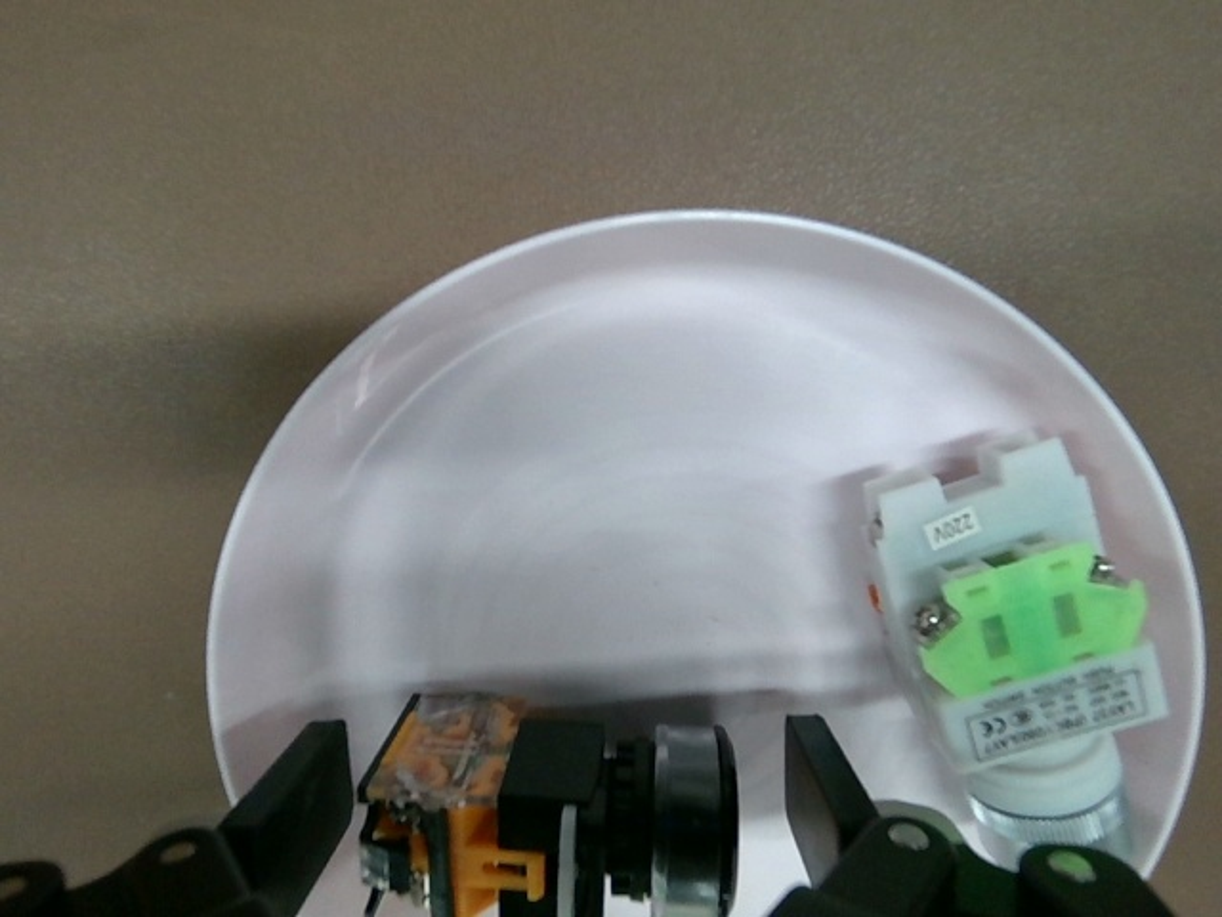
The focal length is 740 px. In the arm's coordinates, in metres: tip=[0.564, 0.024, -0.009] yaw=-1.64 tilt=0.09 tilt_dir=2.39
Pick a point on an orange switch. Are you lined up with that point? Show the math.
Orange switch: at (545, 795)
Going straight down, the gripper lands at: (566, 730)
Offset right in the picture ≈ 0.000 m
Offset up in the picture ≈ 0.009 m, ignoring height (the point only appears below the landing spot because of the viewpoint)
Picture right, in the arm's axes = (cos(yaw), sin(yaw)) = (cos(-1.64), sin(-1.64)) = (-0.069, -0.998)
Picture up, in the arm's axes = (-sin(yaw), cos(yaw)) = (0.998, -0.069)
Move = offset right × picture right + offset up × picture up = 0.000 × (-0.069, -0.998) + 0.009 × (0.998, -0.069) = (0.009, -0.001) m
Goal = tip + move = (0.564, 0.024) + (0.009, -0.001) = (0.573, 0.023) m
Distance to move = √(0.009² + (-0.001)²) = 0.009 m
Lined up (within 0.02 m)? 0.009 < 0.02, so yes
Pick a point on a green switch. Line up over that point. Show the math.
Green switch: at (1022, 660)
Going straight down, the gripper lands at: (566, 730)
Offset right in the picture ≈ 0.080 m
Offset up in the picture ≈ 0.034 m
Picture right, in the arm's axes = (cos(yaw), sin(yaw)) = (cos(-1.64), sin(-1.64)) = (-0.069, -0.998)
Picture up, in the arm's axes = (-sin(yaw), cos(yaw)) = (0.998, -0.069)
Move = offset right × picture right + offset up × picture up = 0.080 × (-0.069, -0.998) + 0.034 × (0.998, -0.069) = (0.028, -0.082) m
Goal = tip + move = (0.564, 0.024) + (0.028, -0.082) = (0.592, -0.058) m
Distance to move = √(0.028² + (-0.082)²) = 0.087 m
Lined up before the move (within 0.02 m)? 0.087 ≥ 0.02, so no
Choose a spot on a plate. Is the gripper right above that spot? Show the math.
Plate: at (575, 497)
Going straight down, the gripper lands at: (566, 730)
Offset right in the picture ≈ 0.004 m
Offset up in the picture ≈ 0.054 m
Picture right, in the arm's axes = (cos(yaw), sin(yaw)) = (cos(-1.64), sin(-1.64)) = (-0.069, -0.998)
Picture up, in the arm's axes = (-sin(yaw), cos(yaw)) = (0.998, -0.069)
Move = offset right × picture right + offset up × picture up = 0.004 × (-0.069, -0.998) + 0.054 × (0.998, -0.069) = (0.054, -0.008) m
Goal = tip + move = (0.564, 0.024) + (0.054, -0.008) = (0.618, 0.016) m
Distance to move = √(0.054² + (-0.008)²) = 0.055 m
Lined up (within 0.02 m)? 0.055 ≥ 0.02, so no
